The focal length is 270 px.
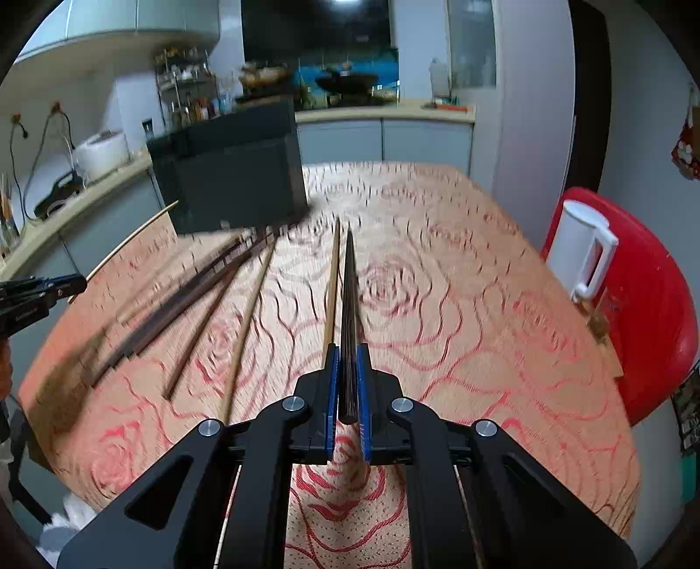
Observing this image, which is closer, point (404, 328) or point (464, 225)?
point (404, 328)

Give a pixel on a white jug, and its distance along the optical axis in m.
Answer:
[578,250], 0.440 m

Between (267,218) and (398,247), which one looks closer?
(398,247)

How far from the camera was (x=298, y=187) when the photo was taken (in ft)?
1.131

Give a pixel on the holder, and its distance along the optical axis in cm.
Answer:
[232, 175], 29.5 cm

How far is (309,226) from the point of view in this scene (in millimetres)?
336

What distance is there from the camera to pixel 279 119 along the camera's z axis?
284mm

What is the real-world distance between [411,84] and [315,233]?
1.506 m

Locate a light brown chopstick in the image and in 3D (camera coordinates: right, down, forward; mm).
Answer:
[333,285], at (-13, -2, 244)

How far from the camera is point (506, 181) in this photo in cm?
77.2

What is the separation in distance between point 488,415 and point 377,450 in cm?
11.3

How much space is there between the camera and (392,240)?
0.973 ft

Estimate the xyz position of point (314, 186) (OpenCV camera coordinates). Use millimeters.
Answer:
(-60, -180, 458)

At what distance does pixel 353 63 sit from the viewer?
117.8 cm

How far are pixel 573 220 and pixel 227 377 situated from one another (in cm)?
67.4

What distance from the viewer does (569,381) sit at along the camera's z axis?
0.462 ft

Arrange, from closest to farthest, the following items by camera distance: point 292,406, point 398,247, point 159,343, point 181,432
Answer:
point 292,406, point 181,432, point 159,343, point 398,247

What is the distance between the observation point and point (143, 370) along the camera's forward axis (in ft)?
0.570

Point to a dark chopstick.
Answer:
(349, 307)

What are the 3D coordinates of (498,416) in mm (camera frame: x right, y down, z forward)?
(94, 81, 135)

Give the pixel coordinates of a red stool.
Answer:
(656, 315)

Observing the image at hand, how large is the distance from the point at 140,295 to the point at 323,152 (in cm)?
102.3
